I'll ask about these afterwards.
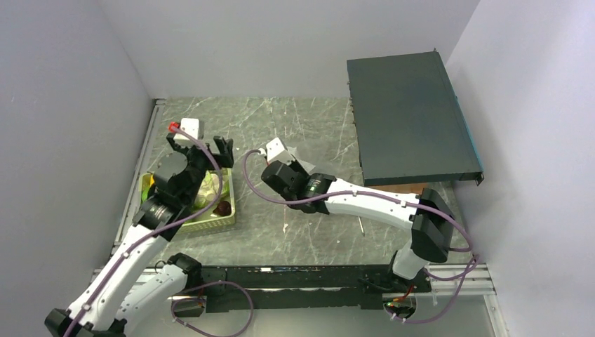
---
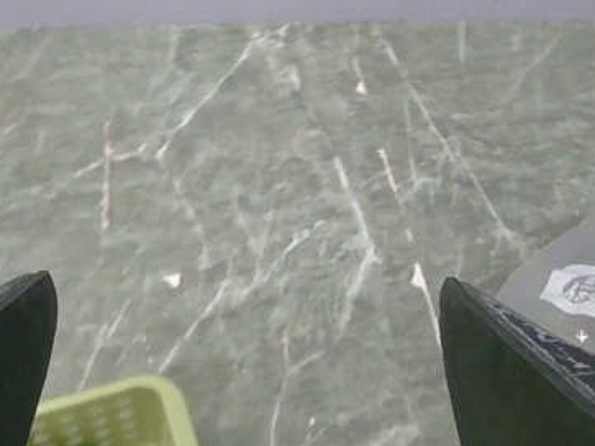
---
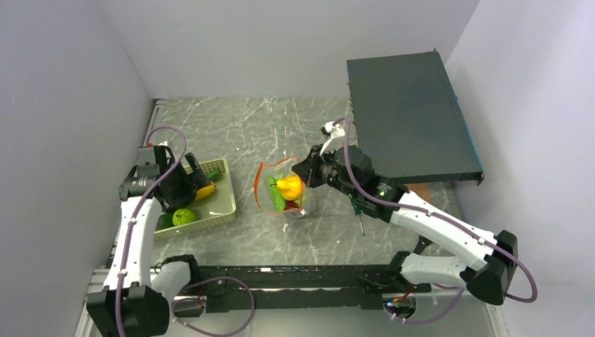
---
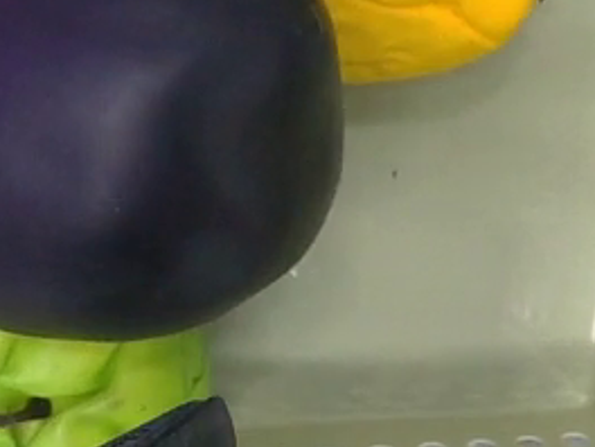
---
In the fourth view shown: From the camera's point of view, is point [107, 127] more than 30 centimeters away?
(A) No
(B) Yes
A
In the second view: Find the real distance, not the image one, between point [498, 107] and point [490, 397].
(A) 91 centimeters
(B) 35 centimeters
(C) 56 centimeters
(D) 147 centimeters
C
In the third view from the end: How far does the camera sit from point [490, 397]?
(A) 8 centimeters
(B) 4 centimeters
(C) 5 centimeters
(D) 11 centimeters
D
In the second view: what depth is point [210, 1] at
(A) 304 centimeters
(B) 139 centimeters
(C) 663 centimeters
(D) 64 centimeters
D
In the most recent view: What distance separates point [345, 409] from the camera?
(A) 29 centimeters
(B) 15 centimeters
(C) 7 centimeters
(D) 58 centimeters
A
